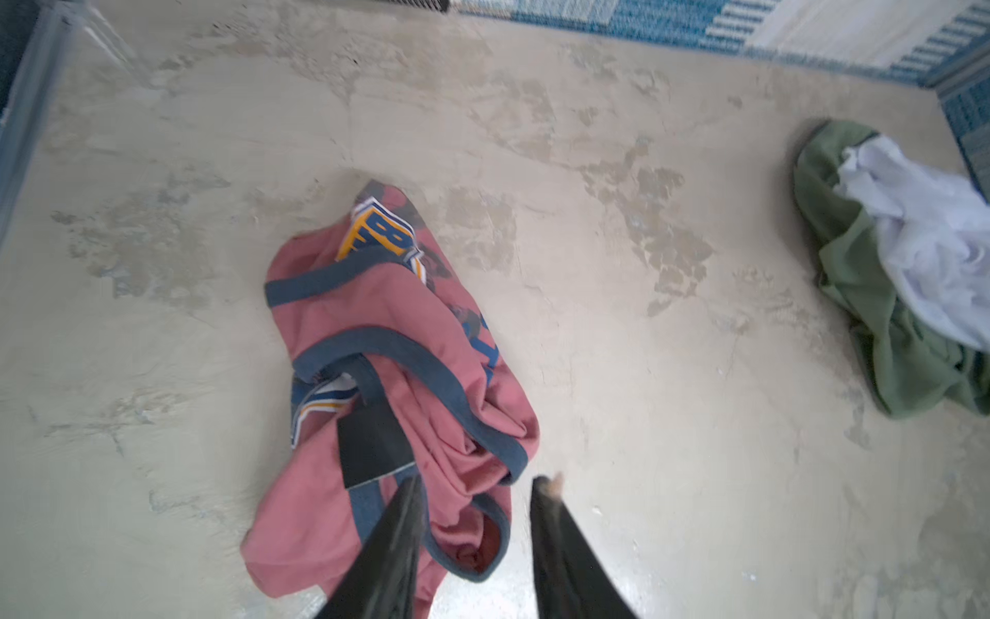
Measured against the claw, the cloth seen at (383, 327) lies left.
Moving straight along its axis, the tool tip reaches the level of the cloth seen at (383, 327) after 0.13 meters.
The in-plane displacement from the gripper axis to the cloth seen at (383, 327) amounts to 0.06 meters left and 0.03 meters down.
